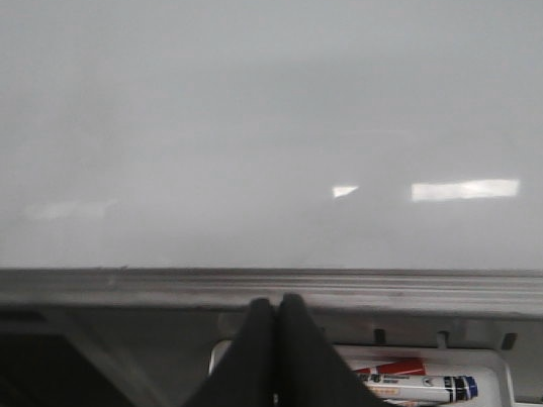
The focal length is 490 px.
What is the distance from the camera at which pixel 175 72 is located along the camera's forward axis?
0.22m

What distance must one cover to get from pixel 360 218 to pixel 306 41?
7.8cm

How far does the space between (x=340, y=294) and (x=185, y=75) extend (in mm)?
118

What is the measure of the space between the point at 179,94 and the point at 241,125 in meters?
0.03

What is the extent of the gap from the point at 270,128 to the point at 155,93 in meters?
0.06

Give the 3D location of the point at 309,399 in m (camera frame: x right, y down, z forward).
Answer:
(0.006, 0.029, 0.073)

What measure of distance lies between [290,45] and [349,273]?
0.10 metres

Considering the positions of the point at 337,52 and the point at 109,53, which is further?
the point at 109,53

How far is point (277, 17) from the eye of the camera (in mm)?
210

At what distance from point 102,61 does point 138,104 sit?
26 millimetres

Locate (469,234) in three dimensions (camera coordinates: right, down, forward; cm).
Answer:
(8.0, 1.3, 20.0)

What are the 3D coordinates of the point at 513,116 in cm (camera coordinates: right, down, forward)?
(9.4, -3.4, 19.2)

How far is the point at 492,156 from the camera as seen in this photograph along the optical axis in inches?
7.69

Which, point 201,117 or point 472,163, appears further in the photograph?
point 201,117

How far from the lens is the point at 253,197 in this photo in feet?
0.72

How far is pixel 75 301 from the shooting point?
24.1cm

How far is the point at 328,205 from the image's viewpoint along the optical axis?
213mm

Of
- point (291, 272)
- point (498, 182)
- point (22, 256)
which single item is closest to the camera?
point (498, 182)

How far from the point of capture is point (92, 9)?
228 mm

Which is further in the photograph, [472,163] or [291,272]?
[291,272]

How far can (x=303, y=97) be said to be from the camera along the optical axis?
8.29 inches

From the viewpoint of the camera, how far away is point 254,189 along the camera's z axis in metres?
0.22

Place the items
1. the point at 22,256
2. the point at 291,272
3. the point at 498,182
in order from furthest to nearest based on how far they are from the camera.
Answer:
the point at 22,256 → the point at 291,272 → the point at 498,182
